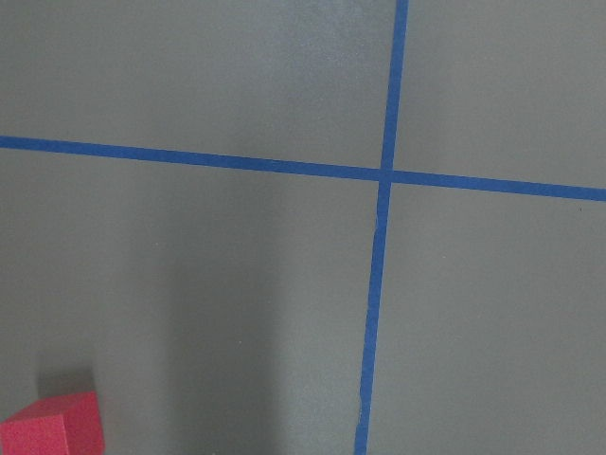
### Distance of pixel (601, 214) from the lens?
360 millimeters.

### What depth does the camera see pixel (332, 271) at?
363 millimeters.

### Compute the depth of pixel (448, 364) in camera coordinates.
362 millimeters.

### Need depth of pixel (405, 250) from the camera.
362 millimeters.

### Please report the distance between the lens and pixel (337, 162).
363 millimeters.

